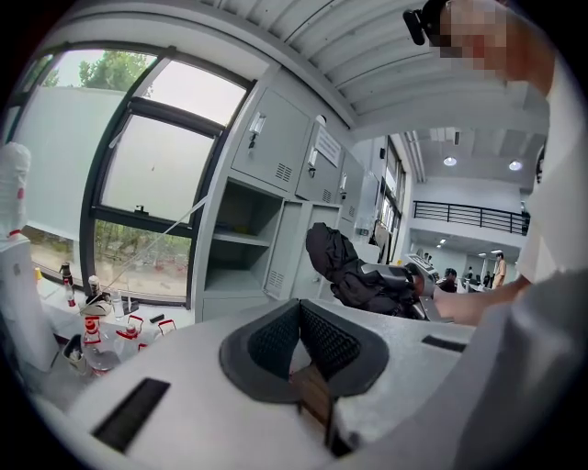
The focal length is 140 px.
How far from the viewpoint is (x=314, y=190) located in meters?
0.669

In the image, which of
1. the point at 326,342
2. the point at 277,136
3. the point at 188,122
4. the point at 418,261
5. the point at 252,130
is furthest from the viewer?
the point at 188,122

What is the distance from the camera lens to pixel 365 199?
1.063 meters

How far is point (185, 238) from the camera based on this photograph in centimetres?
91.9

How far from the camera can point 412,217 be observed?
4.920 m

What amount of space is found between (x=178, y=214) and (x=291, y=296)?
3.300ft

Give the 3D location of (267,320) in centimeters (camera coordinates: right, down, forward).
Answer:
(-1.6, 5.2, 7.3)

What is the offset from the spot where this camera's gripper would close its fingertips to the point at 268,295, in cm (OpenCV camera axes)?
(-12.8, 22.6, 47.7)

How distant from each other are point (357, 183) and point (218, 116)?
1.277 meters

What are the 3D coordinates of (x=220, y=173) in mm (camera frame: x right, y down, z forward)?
(-250, -202, 412)

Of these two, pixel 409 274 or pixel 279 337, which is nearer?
pixel 279 337

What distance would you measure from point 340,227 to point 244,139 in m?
0.700

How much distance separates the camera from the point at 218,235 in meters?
0.484

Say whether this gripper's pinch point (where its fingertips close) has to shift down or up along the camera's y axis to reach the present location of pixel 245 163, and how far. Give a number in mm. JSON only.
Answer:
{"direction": "up", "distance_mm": 304}

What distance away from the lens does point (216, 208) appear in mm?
423

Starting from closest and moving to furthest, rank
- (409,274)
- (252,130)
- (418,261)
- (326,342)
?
(326,342), (409,274), (418,261), (252,130)

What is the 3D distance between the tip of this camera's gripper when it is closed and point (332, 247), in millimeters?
139

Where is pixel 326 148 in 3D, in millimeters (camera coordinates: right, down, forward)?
(167, -457, 669)

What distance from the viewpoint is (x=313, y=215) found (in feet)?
1.679

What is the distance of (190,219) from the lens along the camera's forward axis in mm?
909

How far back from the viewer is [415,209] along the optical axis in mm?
4920

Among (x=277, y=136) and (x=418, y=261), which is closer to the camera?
(x=418, y=261)

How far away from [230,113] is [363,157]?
1780 millimetres

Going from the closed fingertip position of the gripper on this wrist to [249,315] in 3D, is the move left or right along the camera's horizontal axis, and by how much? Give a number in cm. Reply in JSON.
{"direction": "left", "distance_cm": 3.7}

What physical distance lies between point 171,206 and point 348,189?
126.6 cm

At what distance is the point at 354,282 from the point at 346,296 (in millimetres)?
27

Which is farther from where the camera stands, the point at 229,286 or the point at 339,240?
the point at 229,286
